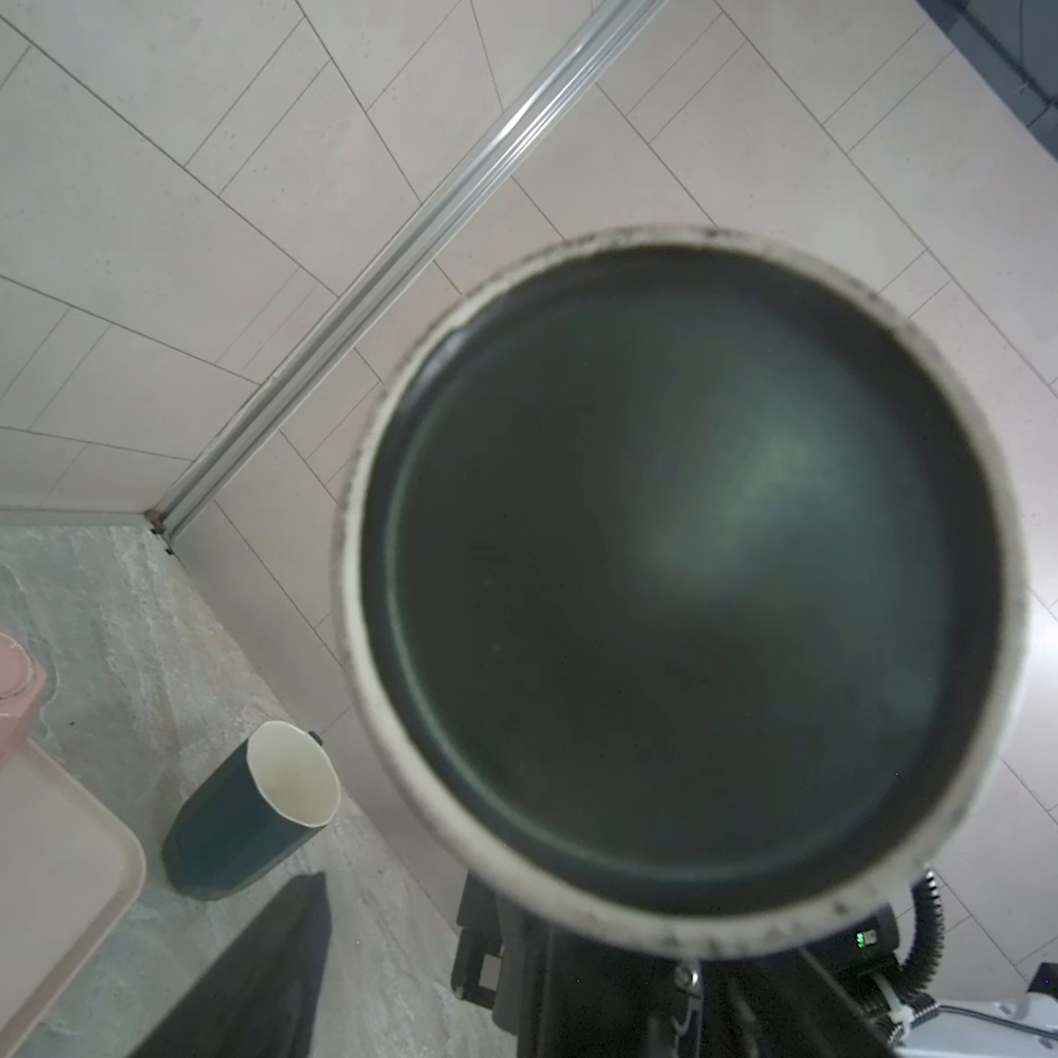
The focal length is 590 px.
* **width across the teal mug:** 76 mm.
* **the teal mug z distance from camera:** 391 mm.
